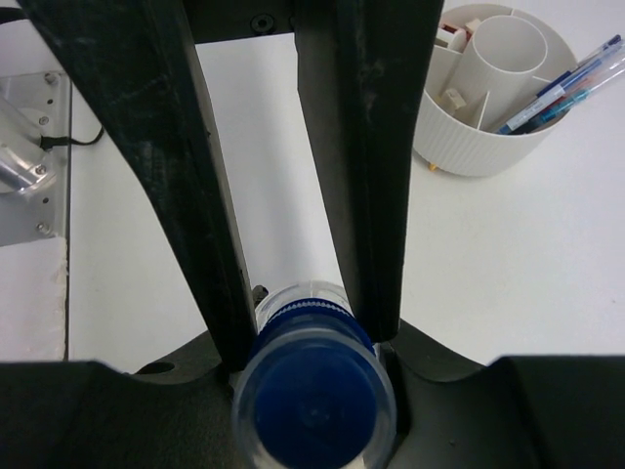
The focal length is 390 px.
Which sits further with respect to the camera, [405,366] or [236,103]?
[236,103]

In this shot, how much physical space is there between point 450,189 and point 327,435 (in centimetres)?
37.3

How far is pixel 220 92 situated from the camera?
43.3 cm

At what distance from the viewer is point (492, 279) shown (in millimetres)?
370

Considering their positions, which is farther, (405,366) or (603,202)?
(603,202)

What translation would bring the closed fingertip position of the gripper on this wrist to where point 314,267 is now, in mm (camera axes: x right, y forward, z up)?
(0, 222, -6)

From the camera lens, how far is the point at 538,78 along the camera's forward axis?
1.071 feet

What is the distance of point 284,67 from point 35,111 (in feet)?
0.899

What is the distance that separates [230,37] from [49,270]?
0.357 m

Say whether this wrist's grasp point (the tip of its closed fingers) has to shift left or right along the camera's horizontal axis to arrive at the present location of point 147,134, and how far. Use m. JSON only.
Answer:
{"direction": "left", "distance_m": 0.021}

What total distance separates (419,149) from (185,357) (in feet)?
1.149

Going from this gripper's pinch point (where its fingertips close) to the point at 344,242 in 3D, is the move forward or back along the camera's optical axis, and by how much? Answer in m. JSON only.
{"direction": "back", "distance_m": 0.069}

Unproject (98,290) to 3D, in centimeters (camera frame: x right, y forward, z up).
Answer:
(-20.6, 35.8, -5.0)

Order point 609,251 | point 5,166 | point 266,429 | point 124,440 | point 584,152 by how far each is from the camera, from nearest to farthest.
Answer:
point 124,440, point 266,429, point 5,166, point 609,251, point 584,152

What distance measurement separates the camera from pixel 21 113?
36.8 centimetres

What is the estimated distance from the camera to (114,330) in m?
0.347

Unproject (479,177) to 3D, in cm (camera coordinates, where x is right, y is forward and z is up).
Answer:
(17.1, 40.5, 6.3)

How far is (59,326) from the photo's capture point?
13.53 inches

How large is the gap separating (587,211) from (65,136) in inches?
21.77

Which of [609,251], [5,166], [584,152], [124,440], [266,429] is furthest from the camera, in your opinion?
[584,152]

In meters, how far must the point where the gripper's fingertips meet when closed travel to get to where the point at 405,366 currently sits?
0.077

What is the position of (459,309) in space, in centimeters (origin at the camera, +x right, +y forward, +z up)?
(13.4, 36.0, -6.8)

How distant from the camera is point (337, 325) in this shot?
7.6 centimetres

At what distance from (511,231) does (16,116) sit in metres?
0.491

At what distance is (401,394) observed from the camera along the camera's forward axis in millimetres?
72

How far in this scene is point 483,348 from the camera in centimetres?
34.9

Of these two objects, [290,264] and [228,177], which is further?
[228,177]
